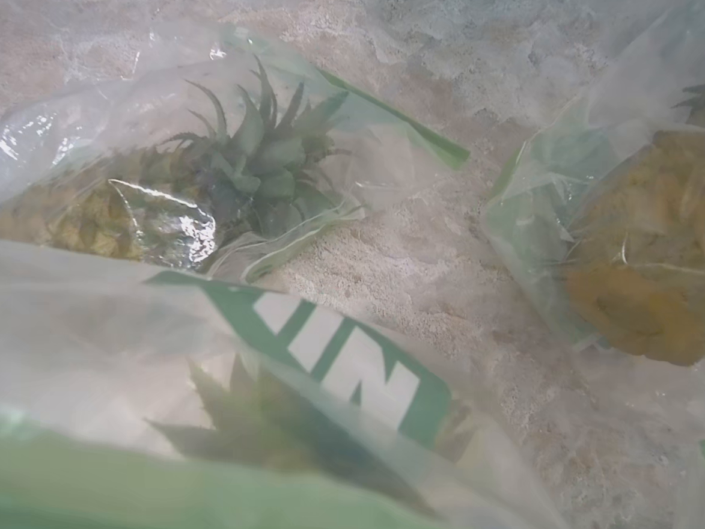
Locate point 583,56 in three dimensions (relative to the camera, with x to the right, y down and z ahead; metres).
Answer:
(0.193, -0.160, 0.358)

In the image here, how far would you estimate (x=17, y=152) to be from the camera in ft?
0.86

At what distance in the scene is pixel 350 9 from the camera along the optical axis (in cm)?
37.6

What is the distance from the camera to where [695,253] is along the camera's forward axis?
0.685ft

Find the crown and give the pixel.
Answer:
[280,430]

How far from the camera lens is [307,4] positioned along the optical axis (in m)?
0.38

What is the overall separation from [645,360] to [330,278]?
0.24m

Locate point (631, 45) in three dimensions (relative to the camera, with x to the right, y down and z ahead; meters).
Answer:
(0.225, -0.164, 0.348)

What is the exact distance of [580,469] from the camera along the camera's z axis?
0.29m

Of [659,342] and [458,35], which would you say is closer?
[659,342]

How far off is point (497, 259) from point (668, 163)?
11.9 cm

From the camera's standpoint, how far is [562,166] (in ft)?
0.78

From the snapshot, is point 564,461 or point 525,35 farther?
point 525,35

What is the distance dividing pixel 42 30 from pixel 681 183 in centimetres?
52.1

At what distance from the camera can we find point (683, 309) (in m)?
0.22

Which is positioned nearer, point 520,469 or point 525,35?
point 520,469

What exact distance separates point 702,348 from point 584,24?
272 mm

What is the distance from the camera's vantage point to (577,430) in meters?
0.29
